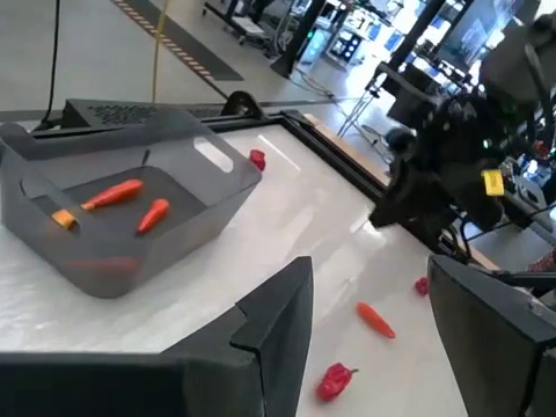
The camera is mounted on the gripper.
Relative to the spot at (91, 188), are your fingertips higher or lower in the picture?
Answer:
The fingertips are lower in the picture.
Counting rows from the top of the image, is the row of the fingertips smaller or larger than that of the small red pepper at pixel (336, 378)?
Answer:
The row number is smaller for the fingertips.
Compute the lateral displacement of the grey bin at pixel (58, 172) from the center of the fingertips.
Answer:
Looks like 27.4 centimeters to the left.
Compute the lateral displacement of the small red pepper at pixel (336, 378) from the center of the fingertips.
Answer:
Looks like 0.8 centimeters to the left.
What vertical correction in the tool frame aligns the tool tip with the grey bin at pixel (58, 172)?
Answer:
Go 3.0 centimeters down.
